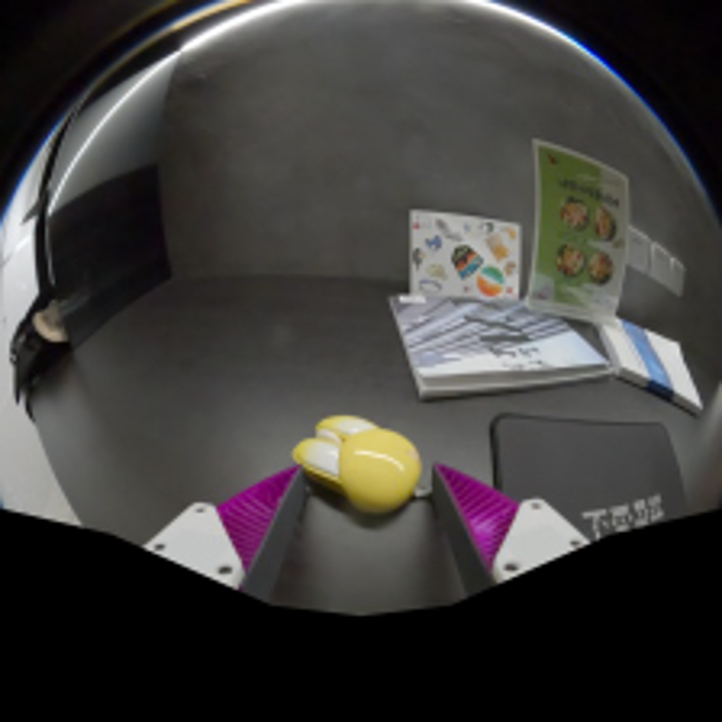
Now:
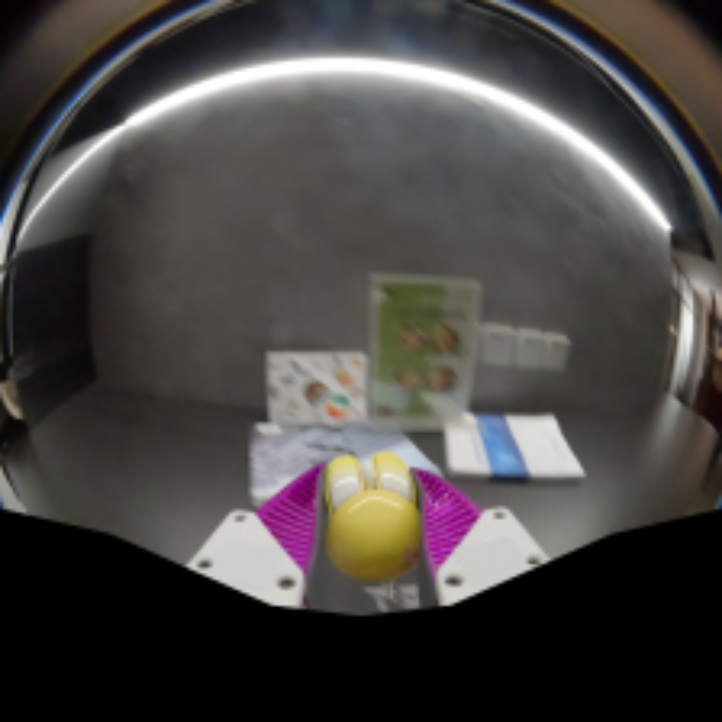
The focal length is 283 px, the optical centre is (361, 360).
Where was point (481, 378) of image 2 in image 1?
[623, 281]
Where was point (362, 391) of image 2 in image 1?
[517, 268]
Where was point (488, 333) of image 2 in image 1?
[631, 234]
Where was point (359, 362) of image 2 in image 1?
[514, 234]
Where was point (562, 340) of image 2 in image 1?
[680, 264]
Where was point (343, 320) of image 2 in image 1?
[495, 185]
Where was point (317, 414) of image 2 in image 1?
[467, 286]
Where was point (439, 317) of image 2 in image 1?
[599, 199]
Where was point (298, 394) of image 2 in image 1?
[446, 261]
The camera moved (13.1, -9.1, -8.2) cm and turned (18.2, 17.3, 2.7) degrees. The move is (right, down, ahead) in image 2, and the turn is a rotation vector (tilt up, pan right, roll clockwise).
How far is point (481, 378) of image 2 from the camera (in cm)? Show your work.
Same point in image 1: (623, 281)
Lens distortion: too large to triangulate
Depth ≈ 65.7 cm
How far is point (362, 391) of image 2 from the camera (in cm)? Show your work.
Same point in image 1: (517, 268)
Lens distortion: too large to triangulate
Depth ≈ 62.6 cm
